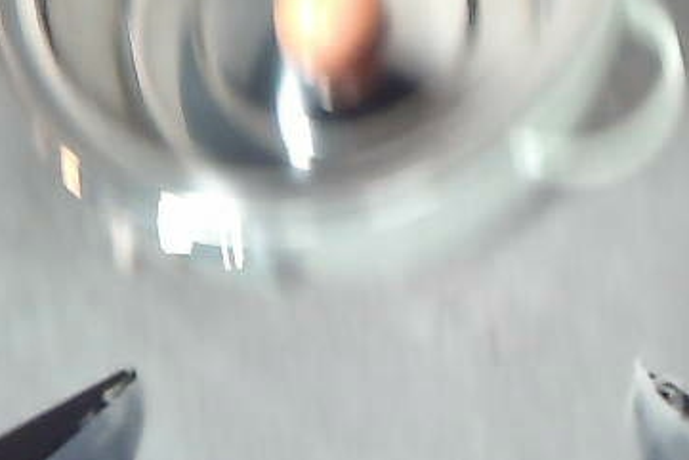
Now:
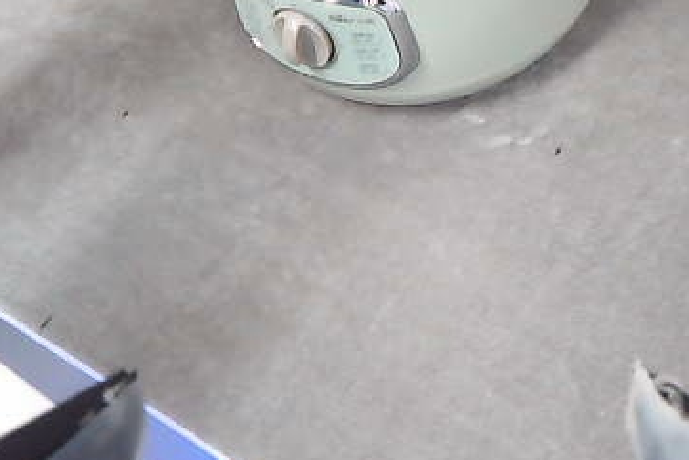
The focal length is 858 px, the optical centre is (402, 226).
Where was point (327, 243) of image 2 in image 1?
[190, 444]
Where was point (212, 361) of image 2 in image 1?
out of view
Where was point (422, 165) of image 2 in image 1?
[319, 348]
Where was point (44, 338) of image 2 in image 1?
out of view
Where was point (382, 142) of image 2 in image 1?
[272, 302]
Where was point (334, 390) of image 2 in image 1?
out of view
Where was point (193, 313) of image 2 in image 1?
out of view
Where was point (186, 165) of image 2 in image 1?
[17, 291]
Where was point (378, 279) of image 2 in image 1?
out of view
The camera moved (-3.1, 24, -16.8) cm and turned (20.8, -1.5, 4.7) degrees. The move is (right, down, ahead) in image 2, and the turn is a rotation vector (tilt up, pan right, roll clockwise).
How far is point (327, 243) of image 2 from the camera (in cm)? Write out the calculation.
Same point in image 1: (190, 444)
Lens distortion: small
Without the rotation = (190, 444) rotated by (-20.8, 1.5, -4.7) degrees = (213, 845)
Parallax in y = 845 - 243 = 602 px
Pixels from centre = 845 - 226 = 619 px
Depth = (focal length · move down - pixels from centre · move ahead) / parallax = (858 · 24 - 619 · (-16.8)) / 602 = (20592 - (-10399.2)) / 602 = 30991.2 / 602 = 51.5 cm
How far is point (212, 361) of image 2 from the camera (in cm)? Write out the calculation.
Same point in image 1: out of view, so can't triangulate
Depth by eye ≈ 49.1 cm
